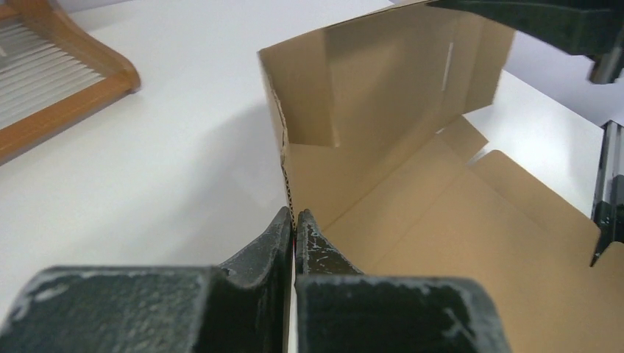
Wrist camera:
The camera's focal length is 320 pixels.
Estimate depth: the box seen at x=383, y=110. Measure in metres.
0.303 m
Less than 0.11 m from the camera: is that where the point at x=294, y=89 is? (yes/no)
no
